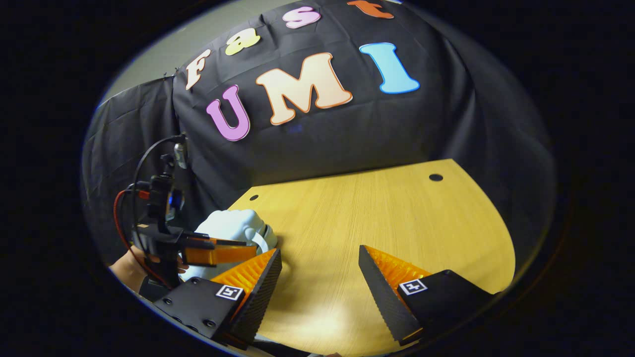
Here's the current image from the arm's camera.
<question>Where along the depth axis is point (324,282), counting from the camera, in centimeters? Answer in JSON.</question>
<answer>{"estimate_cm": 30.2}</answer>
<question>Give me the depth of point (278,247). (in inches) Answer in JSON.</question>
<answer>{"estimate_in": 17.8}</answer>
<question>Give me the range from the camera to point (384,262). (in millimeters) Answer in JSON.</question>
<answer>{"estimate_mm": 106}</answer>
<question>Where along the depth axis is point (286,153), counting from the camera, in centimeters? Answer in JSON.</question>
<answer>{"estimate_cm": 75.1}</answer>
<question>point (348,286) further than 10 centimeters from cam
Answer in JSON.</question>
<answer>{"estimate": true}</answer>
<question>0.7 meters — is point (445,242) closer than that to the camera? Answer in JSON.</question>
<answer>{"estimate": true}</answer>
